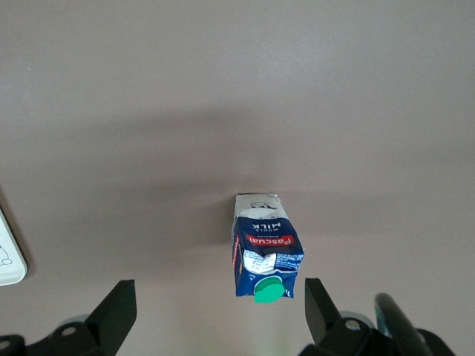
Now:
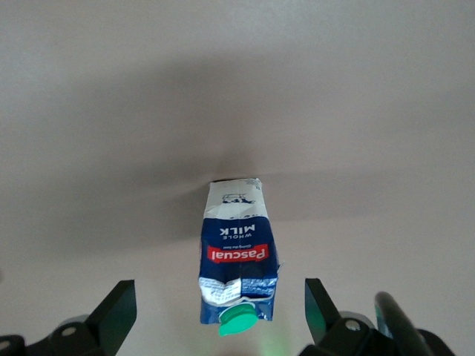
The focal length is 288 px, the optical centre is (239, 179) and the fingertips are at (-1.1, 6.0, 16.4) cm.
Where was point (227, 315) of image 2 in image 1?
[262, 284]
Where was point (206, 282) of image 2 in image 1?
[250, 254]
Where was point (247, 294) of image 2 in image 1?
[279, 268]
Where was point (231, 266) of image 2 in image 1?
[266, 247]
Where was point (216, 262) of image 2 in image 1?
[253, 244]
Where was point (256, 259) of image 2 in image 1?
[284, 244]
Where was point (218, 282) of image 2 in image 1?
[258, 255]
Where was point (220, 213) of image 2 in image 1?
[250, 214]
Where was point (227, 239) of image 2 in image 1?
[259, 231]
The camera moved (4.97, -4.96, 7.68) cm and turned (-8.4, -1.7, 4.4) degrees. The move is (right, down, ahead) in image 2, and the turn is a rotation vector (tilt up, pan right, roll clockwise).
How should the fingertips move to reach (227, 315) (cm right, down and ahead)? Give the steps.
In image 1: (262, 284)
Lens distortion: small
With the camera's turn undone = (262, 284) rotated by (8.4, 1.7, -4.4) degrees = (276, 236)
Parallax in y = 236 − 315 = -79 px
Pixels from centre = 236 − 179 = 57 px
Depth = (focal length × move down − pixels from centre × move ahead) / parallax = (288 × (-4.96) − 57 × 7.68) / (-79) = (-1428.48 − 437.76) / (-79) = -1866.24 / (-79) = 23.6 cm
Right of the camera = (x − centre x) × depth / focal length = (227 − 239) × 23.6 / 288 = -1.0 cm
Down from the camera = (y − centre y) × depth / focal length = (315 − 179) × 23.6 / 288 = 11.1 cm
From the fingertips = (right, down, depth) − fingertips = (-1.0, 11.1, 23.6) − (-1.1, 6.0, 16.4) = (0.1, 5.1, 7.2) cm
Would closing now pinch that exact spot? no
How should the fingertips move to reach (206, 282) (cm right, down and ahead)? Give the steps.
In image 1: (250, 254)
Lens distortion: small
With the camera's turn undone = (250, 254) rotated by (8.4, 1.7, -4.4) degrees = (262, 209)
Parallax in y = 209 − 282 = -73 px
Pixels from centre = 209 − 179 = 30 px
Depth = (focal length × move down − pixels from centre × move ahead) / parallax = (288 × (-4.96) − 30 × 7.68) / (-73) = (-1428.48 − 230.4) / (-73) = -1658.88 / (-73) = 22.7 cm
Right of the camera = (x − centre x) × depth / focal length = (206 − 239) × 22.7 / 288 = -2.6 cm
Down from the camera = (y − centre y) × depth / focal length = (282 − 179) × 22.7 / 288 = 8.1 cm
From the fingertips = (right, down, depth) − fingertips = (-2.6, 8.1, 22.7) − (-1.1, 6.0, 16.4) = (-1.5, 2.1, 6.3) cm
Would closing now pinch that exact spot? no
